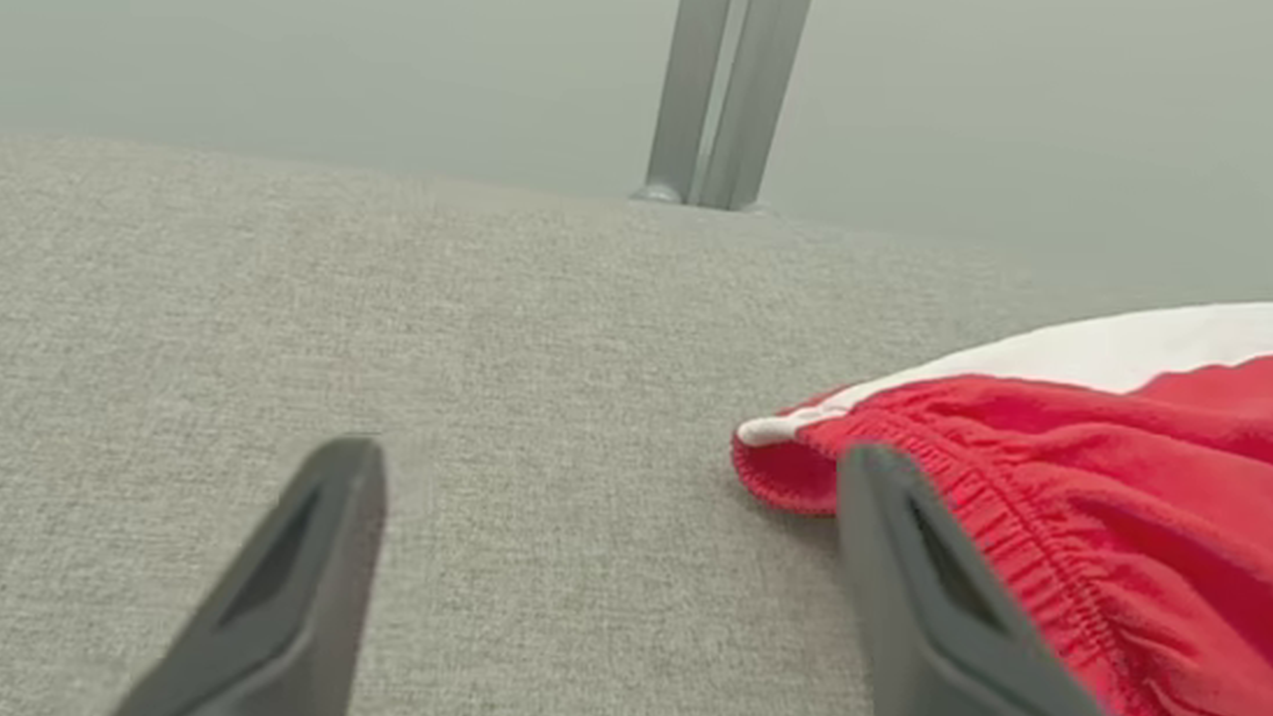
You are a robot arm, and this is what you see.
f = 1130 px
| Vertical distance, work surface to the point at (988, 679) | 13 cm. |
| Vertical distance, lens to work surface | 19 cm. |
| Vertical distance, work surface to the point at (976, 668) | 13 cm. |
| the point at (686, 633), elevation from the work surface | 0 cm. |
